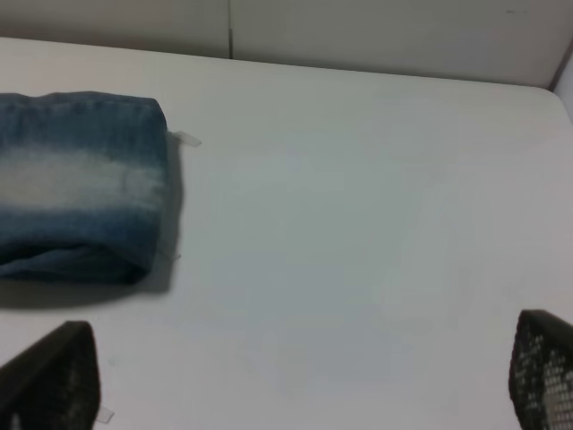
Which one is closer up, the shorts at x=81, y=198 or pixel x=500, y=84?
the shorts at x=81, y=198
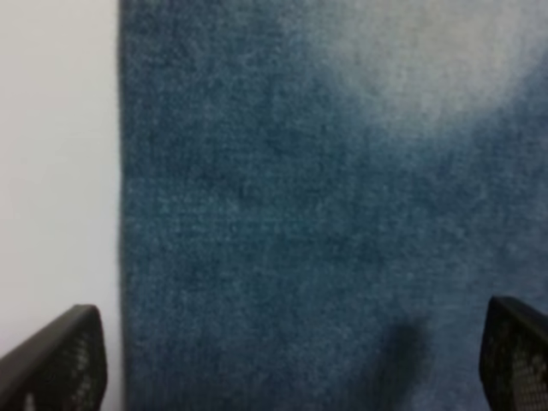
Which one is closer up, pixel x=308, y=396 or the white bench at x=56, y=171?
the white bench at x=56, y=171
